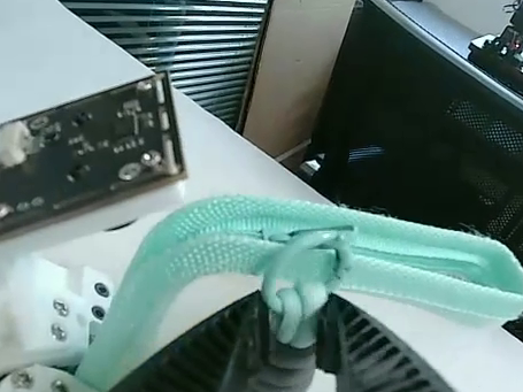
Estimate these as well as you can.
- which nearer the pouch seen at (386, 249) or the spot at (199, 186): The pouch seen at (386, 249)
- the spot at (68, 75) vs the spot at (515, 59) farther: The spot at (515, 59)
- straight-line distance the spot at (112, 248) to the pouch seen at (386, 249): 0.32 meters
- camera depth of the spot at (362, 150): 0.74 meters
- the spot at (112, 248) observed depth: 0.42 meters
- camera-to-spot at (482, 118) distance: 0.56 meters
- camera depth of the spot at (222, 283): 0.43 meters
